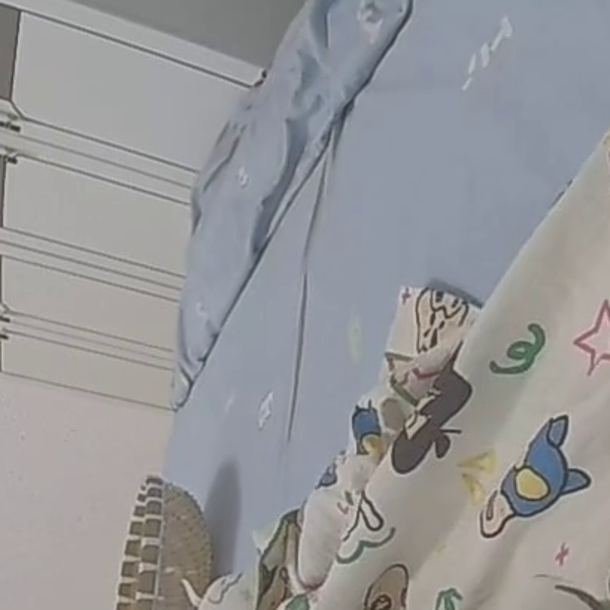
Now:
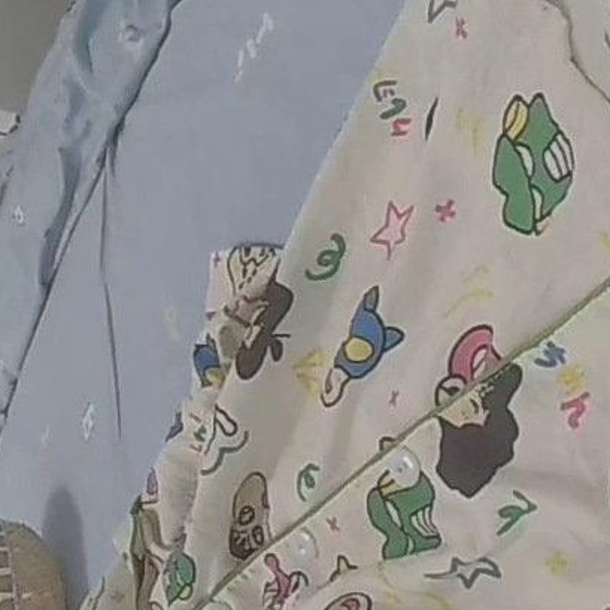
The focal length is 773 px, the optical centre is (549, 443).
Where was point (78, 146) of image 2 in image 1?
[305, 120]
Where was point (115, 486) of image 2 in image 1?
[273, 488]
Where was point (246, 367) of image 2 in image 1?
[405, 459]
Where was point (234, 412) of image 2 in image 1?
[383, 506]
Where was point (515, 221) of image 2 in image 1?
out of view
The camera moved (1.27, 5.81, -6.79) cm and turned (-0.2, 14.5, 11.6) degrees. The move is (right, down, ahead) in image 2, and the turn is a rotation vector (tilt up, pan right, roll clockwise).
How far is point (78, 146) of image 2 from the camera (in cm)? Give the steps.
Match in image 1: (305, 120)
Lens distortion: too large to triangulate
Depth by eye ≈ 74.1 cm
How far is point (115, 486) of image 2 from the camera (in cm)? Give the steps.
Match in image 1: (273, 488)
Lens distortion: too large to triangulate
Depth by eye ≈ 60.4 cm
